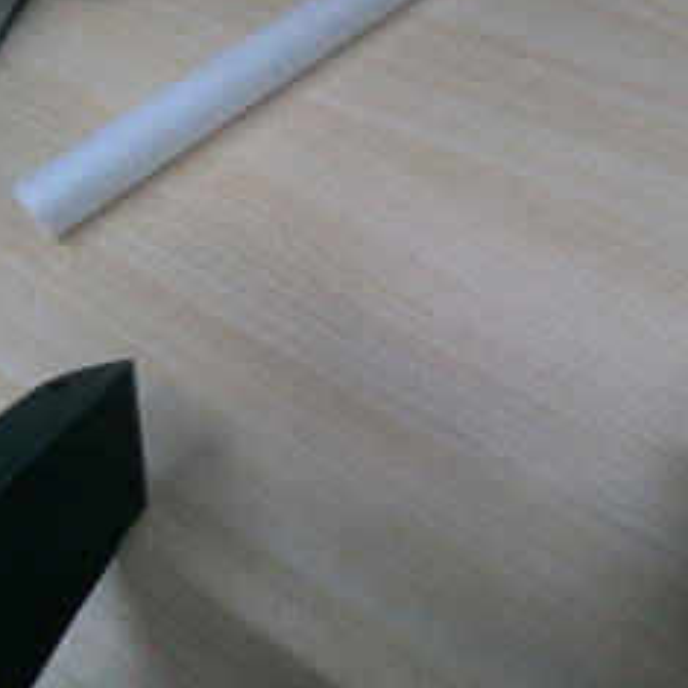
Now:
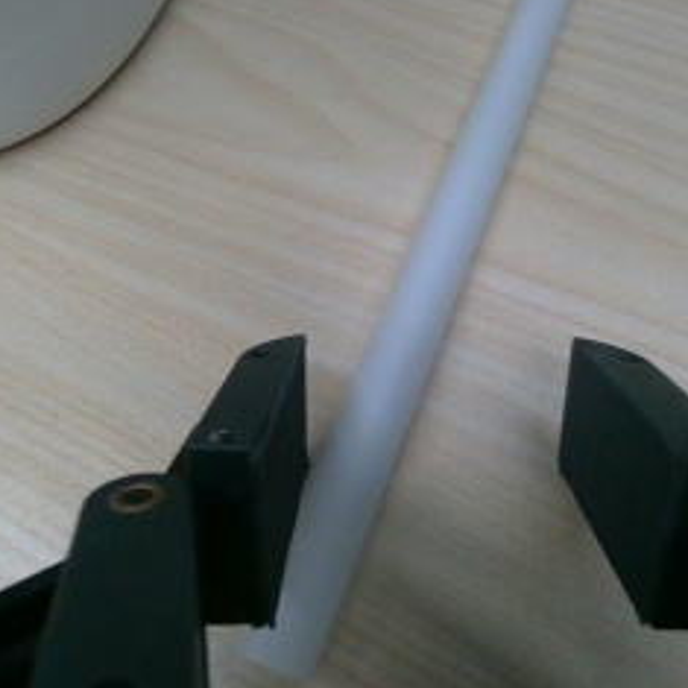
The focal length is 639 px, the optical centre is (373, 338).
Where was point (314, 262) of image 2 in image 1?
[426, 68]
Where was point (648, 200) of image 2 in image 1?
out of view
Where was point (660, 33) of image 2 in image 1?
out of view
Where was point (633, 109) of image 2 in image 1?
out of view
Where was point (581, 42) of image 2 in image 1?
out of view
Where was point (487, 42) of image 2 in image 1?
out of view
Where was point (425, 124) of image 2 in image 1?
out of view
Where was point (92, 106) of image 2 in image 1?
out of view
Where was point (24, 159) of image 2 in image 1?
out of view
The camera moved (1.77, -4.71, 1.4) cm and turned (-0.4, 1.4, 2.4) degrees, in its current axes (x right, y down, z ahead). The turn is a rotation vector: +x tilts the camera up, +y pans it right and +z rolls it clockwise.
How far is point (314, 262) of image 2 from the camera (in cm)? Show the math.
Same point in image 1: (426, 68)
Lens distortion: small
With the camera's turn undone = (426, 68) rotated by (0.4, -1.4, -2.4) degrees = (399, 61)
Disparity in y = 61 − 262 = -201 px
Pixels from centre = 61 − 338 = -277 px
Depth = (focal length × move down − pixels from centre × move ahead) ÷ disparity = (639 × (-4.71) − (-277) × 1.4) ÷ (-201) = (-3009.69 − (-387.8)) ÷ (-201) = -2621.89 ÷ (-201) = 13.0 cm
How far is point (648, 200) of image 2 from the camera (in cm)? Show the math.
Same point in image 1: out of view, so can't triangulate
Estimated depth ≈ 13.6 cm
